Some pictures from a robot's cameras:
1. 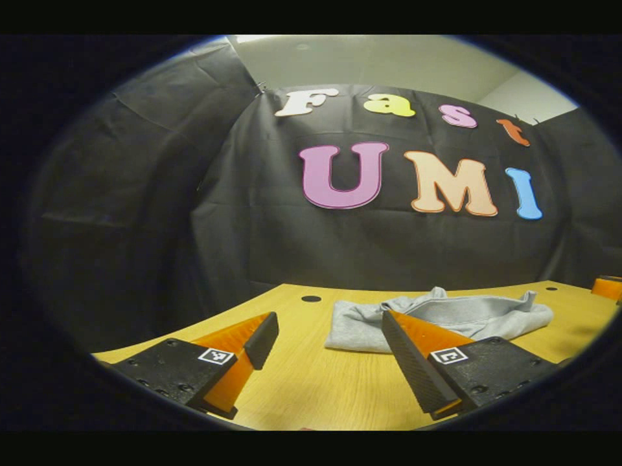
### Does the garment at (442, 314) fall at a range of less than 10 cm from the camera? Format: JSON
{"estimate": false}

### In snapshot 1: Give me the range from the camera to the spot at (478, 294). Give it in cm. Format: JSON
{"estimate_cm": 49.5}

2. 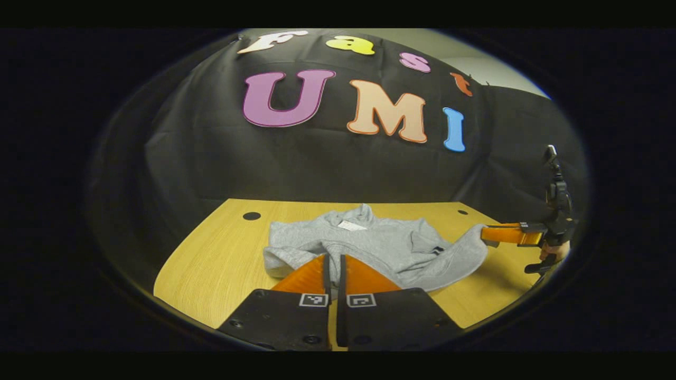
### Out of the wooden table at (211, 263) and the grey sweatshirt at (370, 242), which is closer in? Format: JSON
{"estimate": "wooden table"}

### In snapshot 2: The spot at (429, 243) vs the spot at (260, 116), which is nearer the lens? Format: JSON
{"estimate": "spot at (429, 243)"}

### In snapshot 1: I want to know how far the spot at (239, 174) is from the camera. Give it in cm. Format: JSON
{"estimate_cm": 78.1}

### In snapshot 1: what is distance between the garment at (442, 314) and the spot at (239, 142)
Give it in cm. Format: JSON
{"estimate_cm": 97.7}

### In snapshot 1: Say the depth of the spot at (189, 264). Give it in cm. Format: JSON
{"estimate_cm": 72.7}

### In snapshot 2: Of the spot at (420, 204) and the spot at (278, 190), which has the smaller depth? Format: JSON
{"estimate": "spot at (278, 190)"}

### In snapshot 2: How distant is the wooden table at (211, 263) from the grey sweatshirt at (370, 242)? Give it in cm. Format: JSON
{"estimate_cm": 38.9}

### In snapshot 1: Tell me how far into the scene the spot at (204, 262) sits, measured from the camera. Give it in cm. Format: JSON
{"estimate_cm": 73.4}

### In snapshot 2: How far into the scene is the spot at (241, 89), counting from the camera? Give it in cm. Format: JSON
{"estimate_cm": 42.2}

